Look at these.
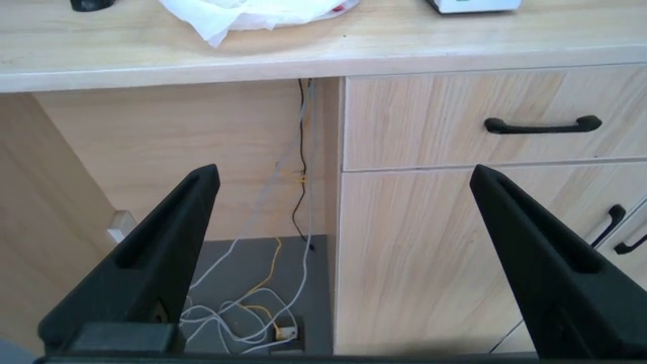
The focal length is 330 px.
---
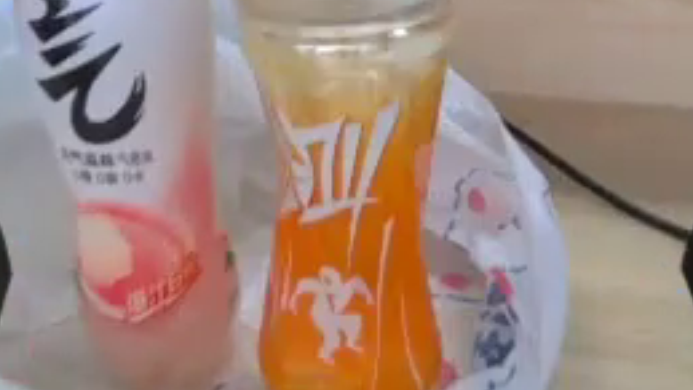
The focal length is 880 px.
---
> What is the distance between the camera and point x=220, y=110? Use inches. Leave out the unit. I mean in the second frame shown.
17.4
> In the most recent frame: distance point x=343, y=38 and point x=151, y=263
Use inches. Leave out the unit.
4.9
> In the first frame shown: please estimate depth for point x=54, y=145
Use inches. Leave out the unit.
36.1
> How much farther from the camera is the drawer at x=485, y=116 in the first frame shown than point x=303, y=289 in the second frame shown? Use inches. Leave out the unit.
3.6
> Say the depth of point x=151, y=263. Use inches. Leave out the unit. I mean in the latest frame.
12.7
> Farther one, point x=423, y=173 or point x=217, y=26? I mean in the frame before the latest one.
point x=423, y=173
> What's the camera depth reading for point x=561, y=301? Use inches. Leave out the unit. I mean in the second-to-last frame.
3.2
